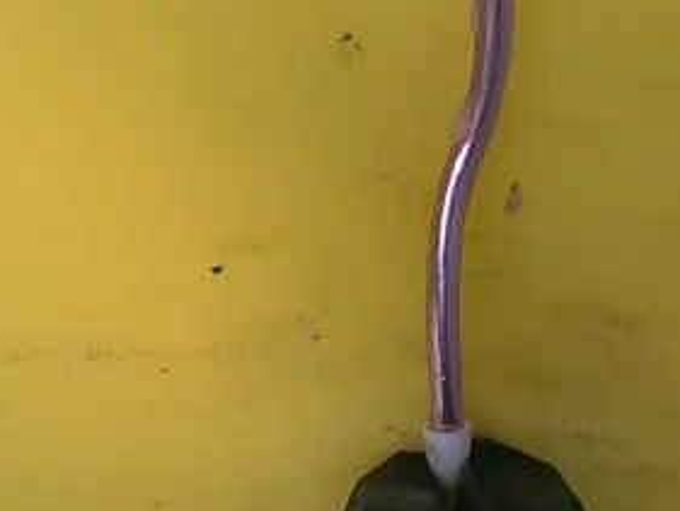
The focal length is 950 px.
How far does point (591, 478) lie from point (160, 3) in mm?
63

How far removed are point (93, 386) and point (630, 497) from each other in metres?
0.06

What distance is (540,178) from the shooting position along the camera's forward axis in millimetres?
91

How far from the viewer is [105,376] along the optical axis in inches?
3.79

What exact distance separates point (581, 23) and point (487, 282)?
2.5 centimetres

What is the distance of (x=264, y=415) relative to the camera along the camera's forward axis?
0.10 meters

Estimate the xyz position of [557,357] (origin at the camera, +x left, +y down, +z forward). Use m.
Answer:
(-0.022, 0.010, 0.094)

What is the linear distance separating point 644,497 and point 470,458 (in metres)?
0.02

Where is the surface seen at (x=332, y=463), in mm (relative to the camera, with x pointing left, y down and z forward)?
(1, 22, 96)

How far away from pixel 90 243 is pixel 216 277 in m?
0.01

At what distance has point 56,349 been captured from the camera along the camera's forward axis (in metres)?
0.10

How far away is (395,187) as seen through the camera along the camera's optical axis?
0.09 metres

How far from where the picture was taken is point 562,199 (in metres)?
0.09

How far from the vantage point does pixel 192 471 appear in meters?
0.10

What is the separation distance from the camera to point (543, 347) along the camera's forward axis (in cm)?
9.4

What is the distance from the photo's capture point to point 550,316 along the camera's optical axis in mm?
93

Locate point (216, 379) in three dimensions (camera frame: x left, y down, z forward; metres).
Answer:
(0.013, 0.013, 0.096)
